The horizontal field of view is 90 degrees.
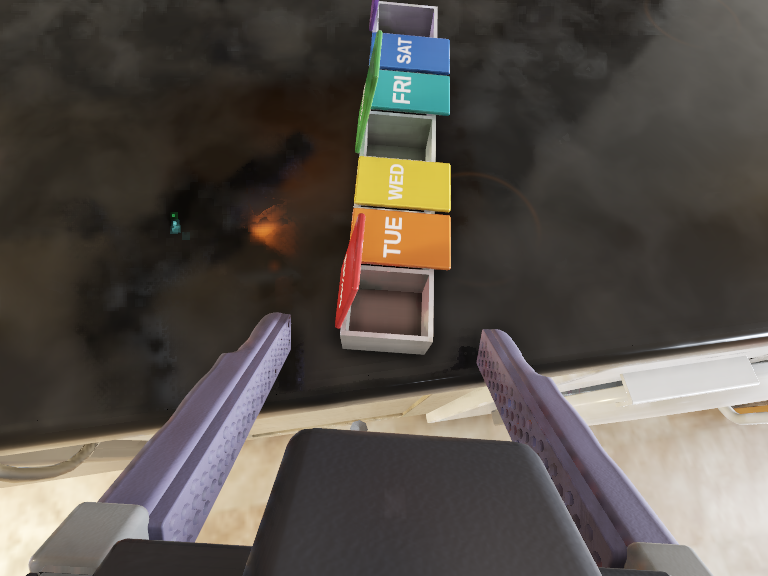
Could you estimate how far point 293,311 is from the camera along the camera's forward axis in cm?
18.5

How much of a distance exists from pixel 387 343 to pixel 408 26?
0.689 feet

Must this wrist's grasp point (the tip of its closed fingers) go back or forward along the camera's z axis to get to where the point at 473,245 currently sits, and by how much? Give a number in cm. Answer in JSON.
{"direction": "forward", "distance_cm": 3.7}

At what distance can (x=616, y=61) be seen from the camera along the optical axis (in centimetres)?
26.4

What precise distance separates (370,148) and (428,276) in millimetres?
95

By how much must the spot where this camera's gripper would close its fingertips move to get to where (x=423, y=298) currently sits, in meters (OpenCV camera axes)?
(0.018, -0.017, 0.016)

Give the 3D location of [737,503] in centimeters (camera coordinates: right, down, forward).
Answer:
(91.7, 55.9, 100.5)

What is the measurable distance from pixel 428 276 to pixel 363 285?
0.033 meters

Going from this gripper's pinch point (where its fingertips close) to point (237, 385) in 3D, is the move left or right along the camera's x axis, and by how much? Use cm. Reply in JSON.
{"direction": "left", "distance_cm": 4.3}

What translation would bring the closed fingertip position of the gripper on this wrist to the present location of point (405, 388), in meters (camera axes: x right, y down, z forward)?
(0.009, 0.024, 0.011)

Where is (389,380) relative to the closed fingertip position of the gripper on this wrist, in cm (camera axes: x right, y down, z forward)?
(0.2, 2.0, 0.9)

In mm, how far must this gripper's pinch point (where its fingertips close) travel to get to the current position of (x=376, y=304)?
24

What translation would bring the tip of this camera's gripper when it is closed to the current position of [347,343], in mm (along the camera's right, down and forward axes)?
(-17, 2, 2)

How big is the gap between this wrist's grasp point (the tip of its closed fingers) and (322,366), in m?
0.033

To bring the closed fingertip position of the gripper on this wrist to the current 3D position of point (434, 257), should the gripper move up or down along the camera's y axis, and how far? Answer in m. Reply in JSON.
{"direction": "up", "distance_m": 0.035}

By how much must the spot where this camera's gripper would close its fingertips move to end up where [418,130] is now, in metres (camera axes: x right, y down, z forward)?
(0.018, -0.108, 0.044)

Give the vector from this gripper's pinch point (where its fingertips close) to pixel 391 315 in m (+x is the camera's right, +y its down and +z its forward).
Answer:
(0.003, -0.009, 0.017)

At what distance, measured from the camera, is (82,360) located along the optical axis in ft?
0.562

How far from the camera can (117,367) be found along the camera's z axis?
0.561ft

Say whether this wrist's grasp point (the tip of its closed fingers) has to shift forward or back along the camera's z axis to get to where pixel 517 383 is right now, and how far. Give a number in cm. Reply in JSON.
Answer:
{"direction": "back", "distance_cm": 4.3}
